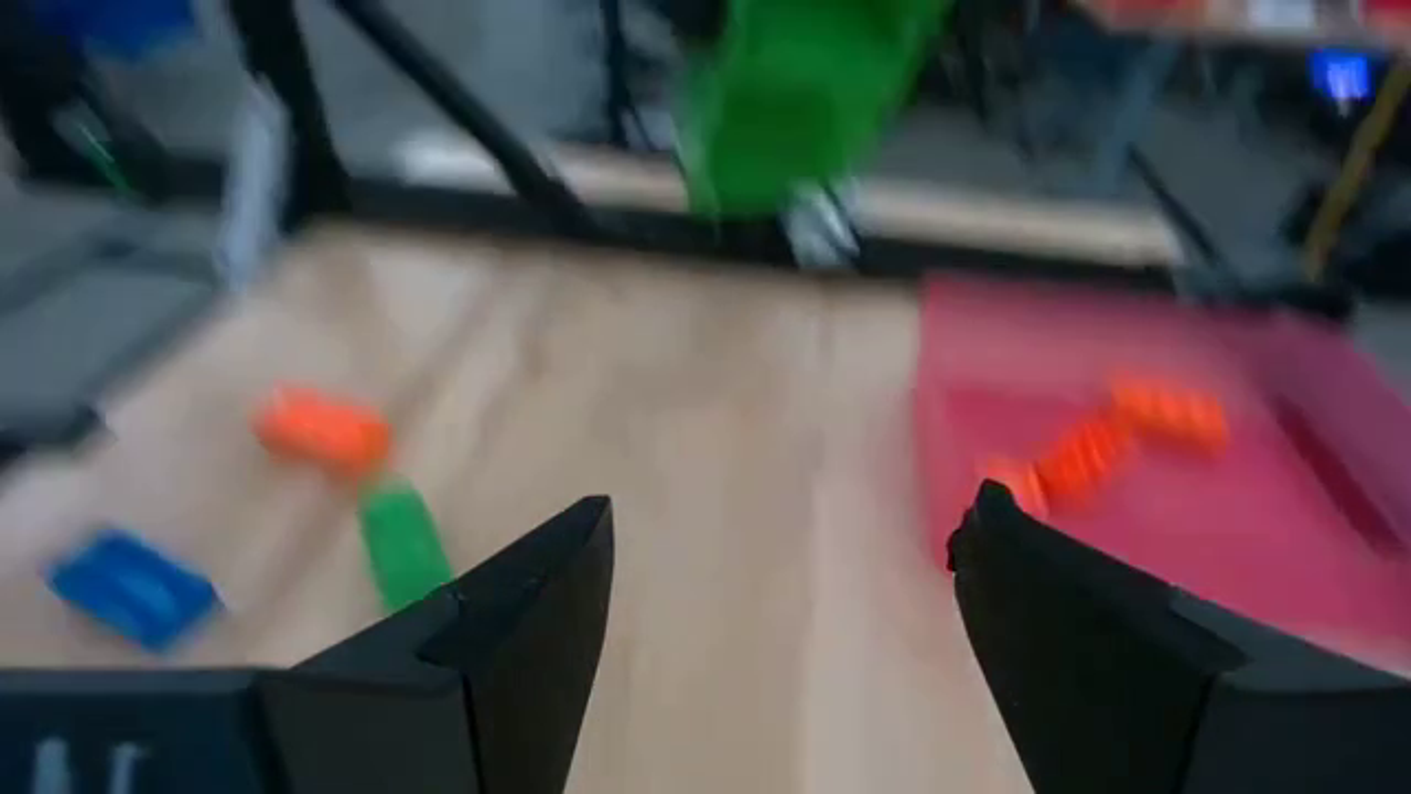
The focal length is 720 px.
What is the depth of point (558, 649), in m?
0.08
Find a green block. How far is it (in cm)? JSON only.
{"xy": [408, 561], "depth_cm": 29.5}
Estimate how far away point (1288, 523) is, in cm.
37.9
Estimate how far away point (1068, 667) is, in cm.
7.6
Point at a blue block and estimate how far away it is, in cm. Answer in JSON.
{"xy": [120, 583], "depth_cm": 29.5}
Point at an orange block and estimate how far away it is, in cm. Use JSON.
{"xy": [316, 428], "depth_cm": 37.2}
